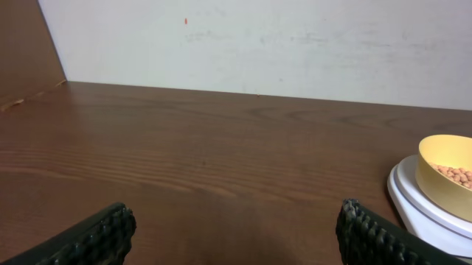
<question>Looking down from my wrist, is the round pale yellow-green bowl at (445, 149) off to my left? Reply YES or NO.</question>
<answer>NO</answer>
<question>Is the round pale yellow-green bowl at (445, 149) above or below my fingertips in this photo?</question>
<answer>Above</answer>
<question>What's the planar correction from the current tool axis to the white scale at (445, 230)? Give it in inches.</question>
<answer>Right: 8.8 in and down: 5.4 in</answer>
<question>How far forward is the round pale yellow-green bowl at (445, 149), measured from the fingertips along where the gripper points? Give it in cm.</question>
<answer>19.7 cm</answer>
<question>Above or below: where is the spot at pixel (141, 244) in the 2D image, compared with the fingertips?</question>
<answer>Below</answer>
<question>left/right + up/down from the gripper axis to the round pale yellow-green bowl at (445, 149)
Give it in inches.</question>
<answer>Right: 10.6 in and down: 3.3 in</answer>
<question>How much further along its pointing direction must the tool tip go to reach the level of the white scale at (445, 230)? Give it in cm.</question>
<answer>11.4 cm</answer>
